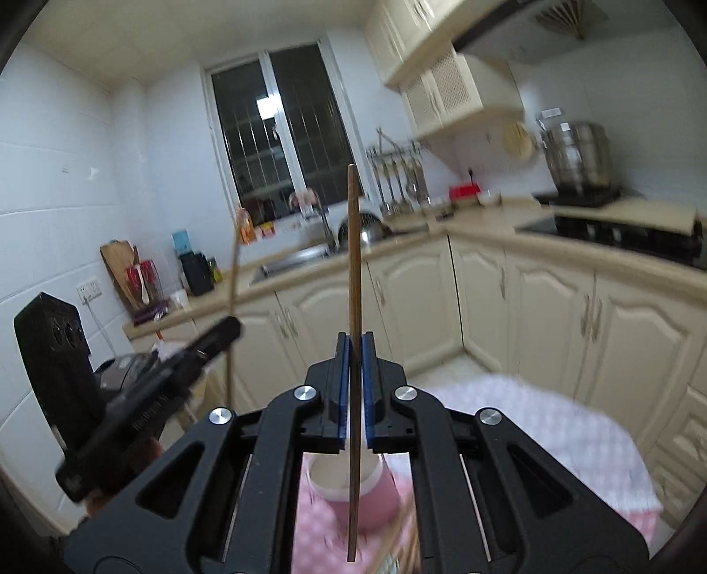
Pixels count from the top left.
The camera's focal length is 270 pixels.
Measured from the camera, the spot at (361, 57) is 1.49 m away.
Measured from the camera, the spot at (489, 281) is 1.05 m away.
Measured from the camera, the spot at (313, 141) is 1.65 m away.
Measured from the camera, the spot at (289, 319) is 1.19 m away.
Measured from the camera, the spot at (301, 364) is 1.25 m away.
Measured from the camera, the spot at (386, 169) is 1.71 m away.
